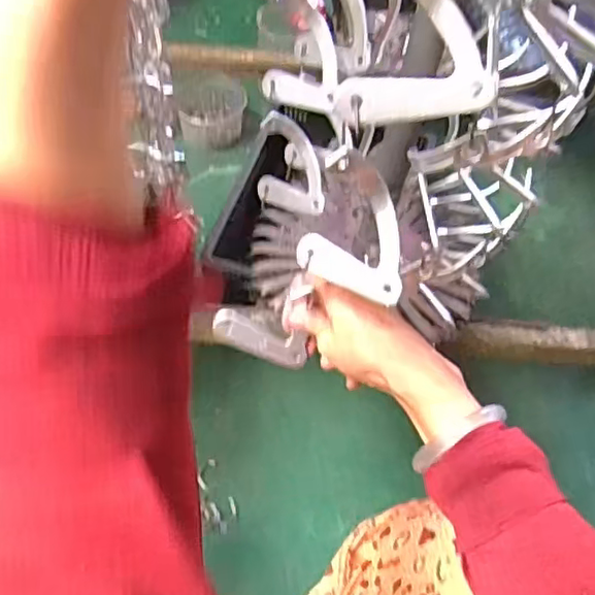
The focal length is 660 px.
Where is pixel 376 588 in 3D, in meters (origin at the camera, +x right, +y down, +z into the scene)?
(0.058, 0.213, 0.477)

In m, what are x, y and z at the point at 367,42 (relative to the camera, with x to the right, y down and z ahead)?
(0.053, -0.191, 0.502)

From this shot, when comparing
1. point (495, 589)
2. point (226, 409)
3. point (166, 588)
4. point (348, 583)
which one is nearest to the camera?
point (166, 588)

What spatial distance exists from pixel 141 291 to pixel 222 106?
1.01m

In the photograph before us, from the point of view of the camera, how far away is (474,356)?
72.7 centimetres

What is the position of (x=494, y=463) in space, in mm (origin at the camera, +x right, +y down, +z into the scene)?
(107, 91, 357)

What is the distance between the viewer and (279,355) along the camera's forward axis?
49.7cm

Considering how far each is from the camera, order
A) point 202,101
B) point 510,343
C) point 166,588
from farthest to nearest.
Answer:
point 202,101
point 510,343
point 166,588

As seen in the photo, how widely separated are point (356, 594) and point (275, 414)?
0.34 metres

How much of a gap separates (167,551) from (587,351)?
635 millimetres

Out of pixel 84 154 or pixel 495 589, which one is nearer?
pixel 84 154

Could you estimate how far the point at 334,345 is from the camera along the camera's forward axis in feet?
1.41

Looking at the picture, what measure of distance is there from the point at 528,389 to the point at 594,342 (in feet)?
0.46

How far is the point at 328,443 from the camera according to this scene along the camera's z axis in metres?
0.80

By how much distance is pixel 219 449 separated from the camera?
2.547 ft

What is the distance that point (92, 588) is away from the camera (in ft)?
0.58

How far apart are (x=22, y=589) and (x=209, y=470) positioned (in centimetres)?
60.6

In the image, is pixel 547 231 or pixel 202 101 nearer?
pixel 547 231

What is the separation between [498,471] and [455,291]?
25.9 centimetres

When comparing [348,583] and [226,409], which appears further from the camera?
[226,409]

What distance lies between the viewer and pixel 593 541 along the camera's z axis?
338mm

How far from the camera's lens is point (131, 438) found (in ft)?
0.58

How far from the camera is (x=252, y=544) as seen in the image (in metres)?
0.73
